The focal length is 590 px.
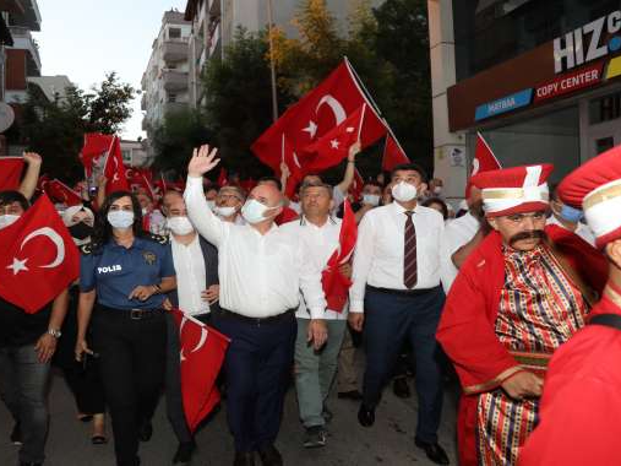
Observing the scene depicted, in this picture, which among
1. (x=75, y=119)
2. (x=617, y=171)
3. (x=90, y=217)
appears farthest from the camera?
(x=75, y=119)

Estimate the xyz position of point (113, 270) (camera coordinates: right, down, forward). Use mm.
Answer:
(-1392, 264, 4066)

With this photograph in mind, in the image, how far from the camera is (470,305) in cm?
274

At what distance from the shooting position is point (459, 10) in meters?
15.1

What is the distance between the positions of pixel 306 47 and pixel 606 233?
24489 millimetres

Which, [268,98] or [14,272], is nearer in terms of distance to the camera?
[14,272]

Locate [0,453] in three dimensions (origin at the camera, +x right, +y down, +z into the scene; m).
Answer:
(-2.49, 1.77, 4.58)

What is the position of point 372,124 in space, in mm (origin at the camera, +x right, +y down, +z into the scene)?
(758, -1322, 7185)

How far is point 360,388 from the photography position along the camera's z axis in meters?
6.28

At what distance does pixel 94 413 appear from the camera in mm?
4854

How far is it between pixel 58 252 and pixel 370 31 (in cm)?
2468

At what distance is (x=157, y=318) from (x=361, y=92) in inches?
168

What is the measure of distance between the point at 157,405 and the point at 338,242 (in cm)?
248

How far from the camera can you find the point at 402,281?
190 inches

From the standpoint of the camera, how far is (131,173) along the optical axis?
11711mm

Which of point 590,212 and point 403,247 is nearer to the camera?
point 590,212

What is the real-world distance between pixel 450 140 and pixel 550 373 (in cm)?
1390

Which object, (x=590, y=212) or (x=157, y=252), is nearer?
(x=590, y=212)

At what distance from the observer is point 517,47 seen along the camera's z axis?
43.2 feet

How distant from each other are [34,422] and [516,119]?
1200 cm

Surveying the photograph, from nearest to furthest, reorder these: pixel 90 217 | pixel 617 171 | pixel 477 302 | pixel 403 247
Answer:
pixel 617 171, pixel 477 302, pixel 403 247, pixel 90 217

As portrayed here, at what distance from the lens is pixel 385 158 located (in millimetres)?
7811

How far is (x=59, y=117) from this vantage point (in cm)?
2197
